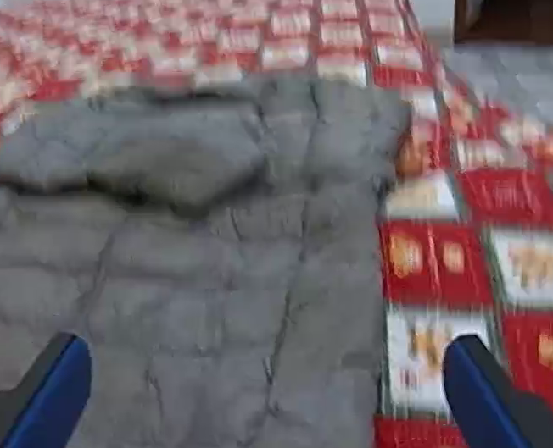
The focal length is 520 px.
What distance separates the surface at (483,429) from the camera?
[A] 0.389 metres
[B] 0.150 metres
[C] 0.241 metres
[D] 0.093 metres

[D] 0.093 metres

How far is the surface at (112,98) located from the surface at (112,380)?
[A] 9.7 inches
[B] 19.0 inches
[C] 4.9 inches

[B] 19.0 inches

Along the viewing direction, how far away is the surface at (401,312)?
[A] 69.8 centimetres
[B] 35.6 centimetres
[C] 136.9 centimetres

[B] 35.6 centimetres

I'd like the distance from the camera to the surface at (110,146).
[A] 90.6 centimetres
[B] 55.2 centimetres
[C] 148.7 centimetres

[B] 55.2 centimetres

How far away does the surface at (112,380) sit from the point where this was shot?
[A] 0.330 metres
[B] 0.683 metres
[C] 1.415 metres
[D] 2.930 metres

[A] 0.330 metres

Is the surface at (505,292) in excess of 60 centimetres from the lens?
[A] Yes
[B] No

[B] No

